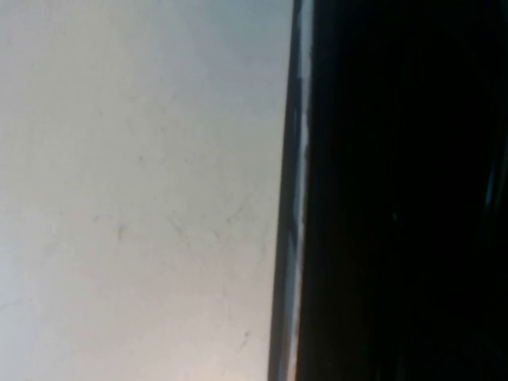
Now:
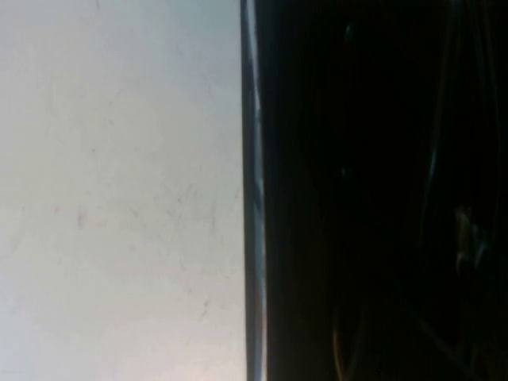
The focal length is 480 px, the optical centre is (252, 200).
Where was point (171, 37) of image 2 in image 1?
[235, 39]
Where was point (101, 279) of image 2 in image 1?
[137, 297]
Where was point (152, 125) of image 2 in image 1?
[204, 135]
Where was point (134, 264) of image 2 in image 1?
[173, 284]
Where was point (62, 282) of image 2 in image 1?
[95, 296]
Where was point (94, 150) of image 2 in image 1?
[139, 158]
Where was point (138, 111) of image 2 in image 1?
[191, 119]
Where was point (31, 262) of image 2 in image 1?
[64, 272]
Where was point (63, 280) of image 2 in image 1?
[96, 294]
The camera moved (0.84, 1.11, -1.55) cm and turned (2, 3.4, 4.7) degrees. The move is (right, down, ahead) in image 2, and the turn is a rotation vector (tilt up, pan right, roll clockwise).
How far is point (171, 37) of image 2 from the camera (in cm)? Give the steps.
In image 1: (235, 39)
Lens distortion: small
Corrected for the turn = (235, 39) rotated by (-2, -3.4, -4.7) degrees = (194, 60)
Disparity in x = 194 - 171 = 23 px
Pixels from centre = 194 - 252 = -58 px
Depth = (focal length * move right - pixels from centre * move ahead) / disparity = (480 * 0.84 - (-58) * (-1.55)) / 23 = (403.2 - 89.9) / 23 = 313.3 / 23 = 13.6 cm
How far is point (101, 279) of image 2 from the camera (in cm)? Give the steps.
In image 1: (137, 297)
Lens distortion: small
Corrected for the turn = (137, 297) rotated by (-2, -3.4, -4.7) degrees = (115, 327)
Disparity in y = 327 - 279 = 48 px
Pixels from centre = 327 - 200 = 127 px
Depth = (focal length * move down - pixels from centre * move ahead) / disparity = (480 * 1.11 - 127 * (-1.55)) / 48 = (532.8 - (-196.85)) / 48 = 729.65 / 48 = 15.2 cm
